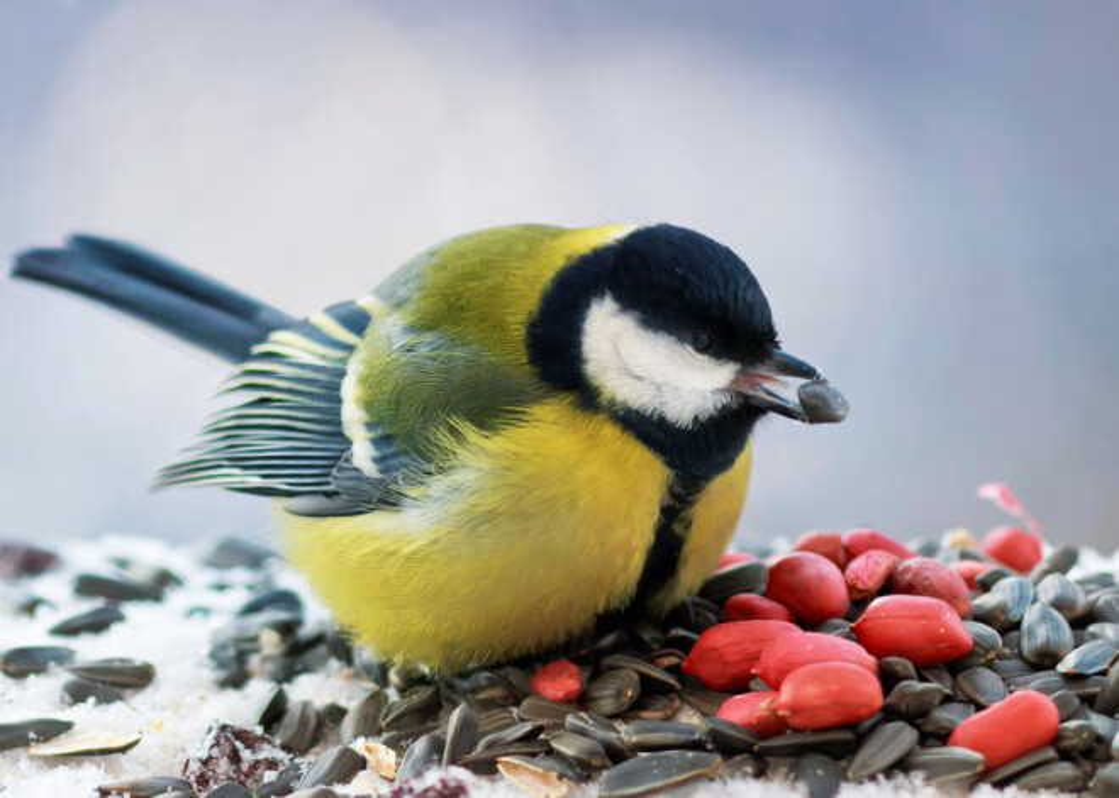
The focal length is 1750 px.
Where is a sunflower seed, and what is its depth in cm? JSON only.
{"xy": [85, 744], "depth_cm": 22.5}
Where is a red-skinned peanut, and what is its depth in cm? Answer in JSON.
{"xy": [913, 631], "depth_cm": 21.5}
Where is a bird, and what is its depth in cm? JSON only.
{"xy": [487, 427], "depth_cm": 22.4}
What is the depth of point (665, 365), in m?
0.219
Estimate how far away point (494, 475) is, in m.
0.220
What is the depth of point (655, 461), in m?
0.222
